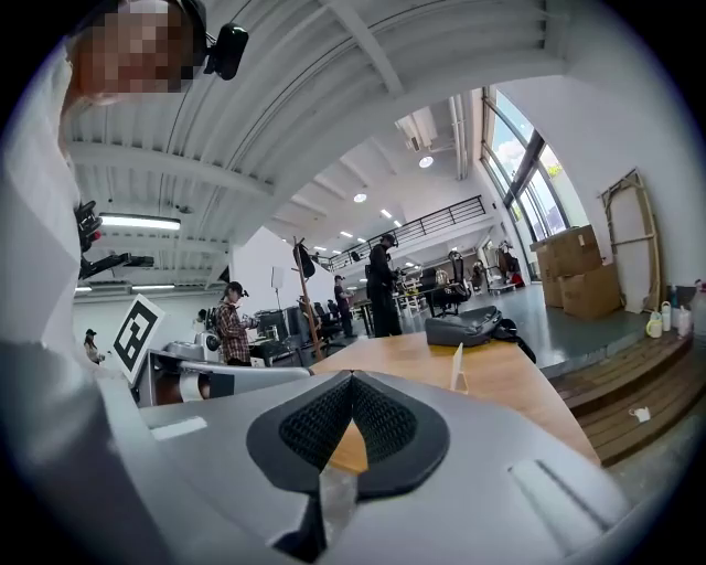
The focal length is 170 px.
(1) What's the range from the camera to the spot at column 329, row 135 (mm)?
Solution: 1384mm.
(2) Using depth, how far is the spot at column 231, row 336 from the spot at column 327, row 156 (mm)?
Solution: 2220mm.
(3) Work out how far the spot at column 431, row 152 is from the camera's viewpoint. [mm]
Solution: 4184mm.
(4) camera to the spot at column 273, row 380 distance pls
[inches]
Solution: 4.1in.
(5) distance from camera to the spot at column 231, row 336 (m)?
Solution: 1.533m.
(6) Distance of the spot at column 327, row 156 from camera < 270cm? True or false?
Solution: True.
